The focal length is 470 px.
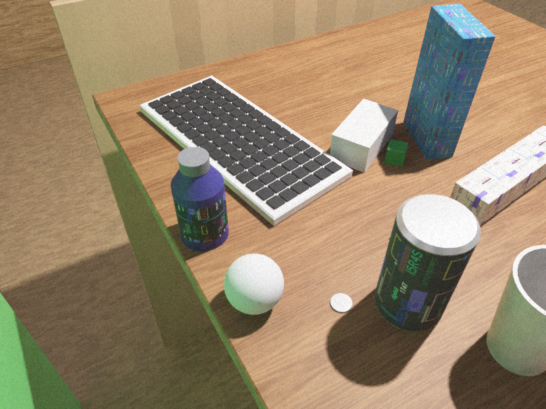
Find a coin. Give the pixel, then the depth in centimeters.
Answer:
(341, 303), 45.9 centimeters

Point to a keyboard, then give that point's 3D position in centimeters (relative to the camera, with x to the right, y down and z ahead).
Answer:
(248, 147), at (-3.2, -7.4, 60.7)

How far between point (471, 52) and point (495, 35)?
1.447ft

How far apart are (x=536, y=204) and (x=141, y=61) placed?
63.2cm

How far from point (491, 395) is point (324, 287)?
17.2 centimetres

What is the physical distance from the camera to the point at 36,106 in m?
2.273

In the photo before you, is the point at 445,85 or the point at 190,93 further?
the point at 190,93

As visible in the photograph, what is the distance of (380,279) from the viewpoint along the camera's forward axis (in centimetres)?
43.4

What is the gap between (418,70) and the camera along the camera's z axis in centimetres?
61.1

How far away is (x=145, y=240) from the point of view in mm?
1061

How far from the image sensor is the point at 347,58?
2.653ft

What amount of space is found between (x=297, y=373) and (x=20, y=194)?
5.779 feet

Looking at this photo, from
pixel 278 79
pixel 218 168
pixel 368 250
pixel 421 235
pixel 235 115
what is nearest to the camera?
pixel 421 235

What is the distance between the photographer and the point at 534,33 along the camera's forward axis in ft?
2.891

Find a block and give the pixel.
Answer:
(363, 135)

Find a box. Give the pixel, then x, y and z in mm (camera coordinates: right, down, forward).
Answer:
(446, 78), at (201, -146, 541)

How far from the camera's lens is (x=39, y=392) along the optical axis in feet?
2.913

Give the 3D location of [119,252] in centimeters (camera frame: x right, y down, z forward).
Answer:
(-53.8, 16.8, 163.5)

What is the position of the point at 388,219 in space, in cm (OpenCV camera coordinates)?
(13.4, 1.8, 54.1)

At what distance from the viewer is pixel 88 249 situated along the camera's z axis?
1.645 metres

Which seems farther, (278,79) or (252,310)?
(278,79)
